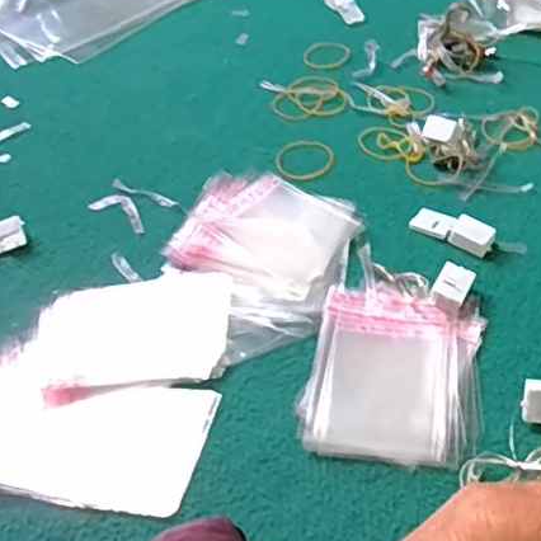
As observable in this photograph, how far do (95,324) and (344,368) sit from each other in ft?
0.485

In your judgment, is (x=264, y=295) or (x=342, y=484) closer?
(x=342, y=484)

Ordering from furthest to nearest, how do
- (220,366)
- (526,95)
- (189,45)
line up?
(189,45) → (526,95) → (220,366)

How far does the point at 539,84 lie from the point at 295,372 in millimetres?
333

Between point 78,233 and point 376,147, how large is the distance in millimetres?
221

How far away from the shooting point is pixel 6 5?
0.769 m

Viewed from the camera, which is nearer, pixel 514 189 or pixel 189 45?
pixel 514 189

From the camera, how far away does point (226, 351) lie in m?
0.417

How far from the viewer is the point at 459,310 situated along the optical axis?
0.410 metres

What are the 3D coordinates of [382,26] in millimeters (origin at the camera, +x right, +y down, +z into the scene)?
(106, -231, 653)

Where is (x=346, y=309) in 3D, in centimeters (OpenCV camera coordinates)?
(4.5, 2.3, 42.0)

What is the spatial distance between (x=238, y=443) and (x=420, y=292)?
0.135 m

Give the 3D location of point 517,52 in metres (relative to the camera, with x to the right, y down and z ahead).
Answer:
(0.215, -0.190, 0.591)

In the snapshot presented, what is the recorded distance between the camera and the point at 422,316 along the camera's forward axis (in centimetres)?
41.1

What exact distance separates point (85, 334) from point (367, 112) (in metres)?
0.280

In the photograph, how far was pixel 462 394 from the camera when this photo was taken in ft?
1.228

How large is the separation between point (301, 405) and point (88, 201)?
24.0cm

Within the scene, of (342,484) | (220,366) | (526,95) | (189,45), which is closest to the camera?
(342,484)

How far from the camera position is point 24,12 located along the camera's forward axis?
75.2 centimetres

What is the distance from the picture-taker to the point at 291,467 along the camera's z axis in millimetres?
365

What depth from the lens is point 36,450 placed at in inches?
15.75

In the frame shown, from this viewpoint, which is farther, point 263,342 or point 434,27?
point 434,27

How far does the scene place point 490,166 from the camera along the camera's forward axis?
0.495 m
